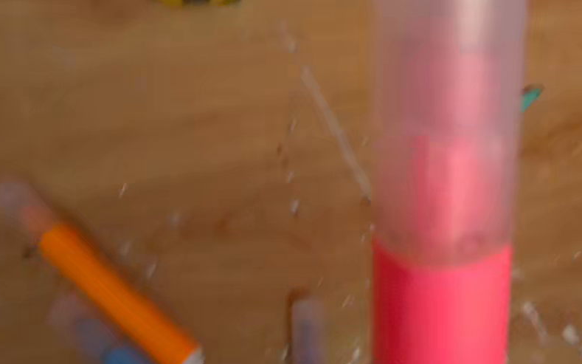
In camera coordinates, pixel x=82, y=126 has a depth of 33.0 cm.
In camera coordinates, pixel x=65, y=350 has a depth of 27.8 cm.
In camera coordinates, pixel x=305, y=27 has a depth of 37.3 cm.
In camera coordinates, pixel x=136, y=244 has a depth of 30.1 cm.
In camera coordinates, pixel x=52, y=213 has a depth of 30.4 cm.
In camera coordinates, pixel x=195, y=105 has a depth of 34.0 cm.
